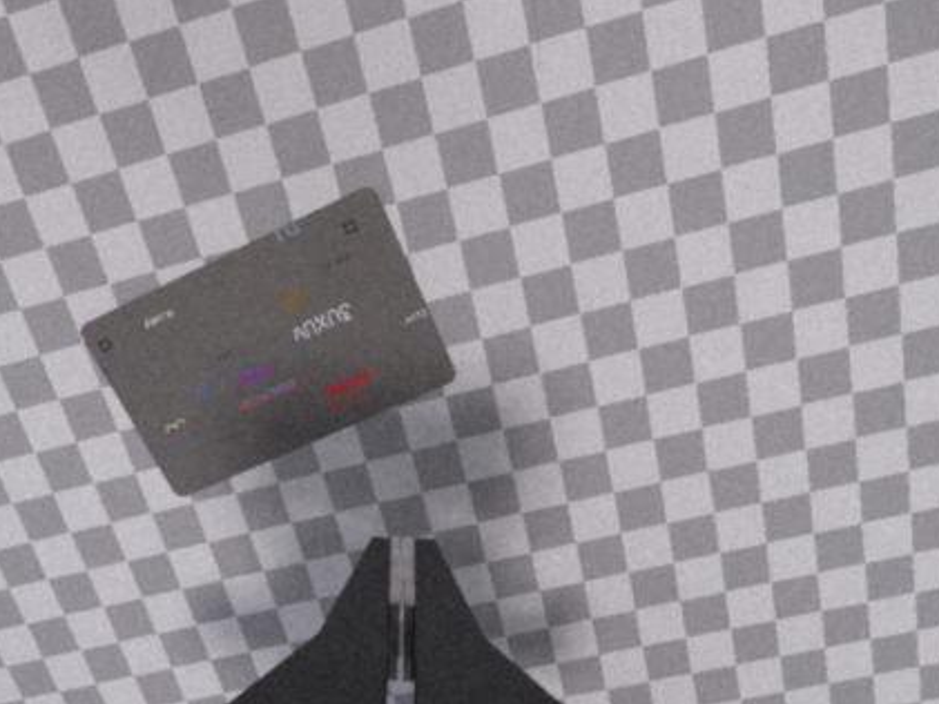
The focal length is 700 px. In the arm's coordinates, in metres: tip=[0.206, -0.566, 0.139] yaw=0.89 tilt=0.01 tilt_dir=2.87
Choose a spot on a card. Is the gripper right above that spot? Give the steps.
Card: at (273, 346)
Spot straight below the gripper: (405, 453)
Offset right in the picture ≈ -0.035 m
Offset up in the picture ≈ 0.029 m
Picture right, in the arm's axes = (cos(yaw), sin(yaw)) = (cos(0.89), sin(0.89)) = (0.629, 0.777)
Picture up, in the arm's axes = (-sin(yaw), cos(yaw)) = (-0.777, 0.629)
Move = offset right * picture right + offset up * picture up = -0.035 * (0.629, 0.777) + 0.029 * (-0.777, 0.629) = (-0.045, -0.009) m
New position = tip + move = (0.206, -0.566) + (-0.045, -0.009) = (0.161, -0.575) m
Length of the move = sqrt((-0.045)^2 + (-0.009)^2) = 0.046 m
Lined up (within 0.02 m)? 0.046 >= 0.02, so no
